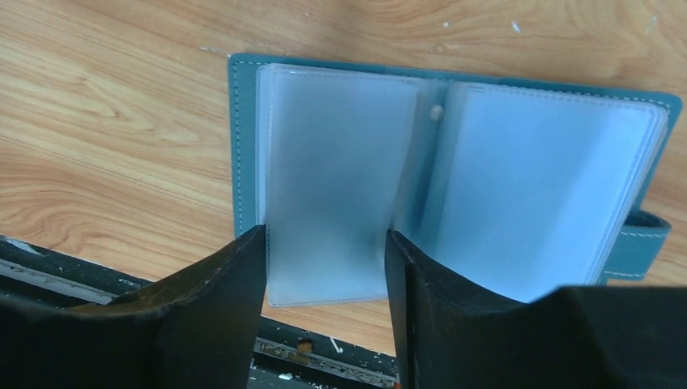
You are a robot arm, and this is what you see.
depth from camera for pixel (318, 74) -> roughly 0.117 m
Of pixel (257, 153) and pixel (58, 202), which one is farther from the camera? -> pixel (58, 202)
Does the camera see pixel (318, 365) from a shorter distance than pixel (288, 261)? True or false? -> false
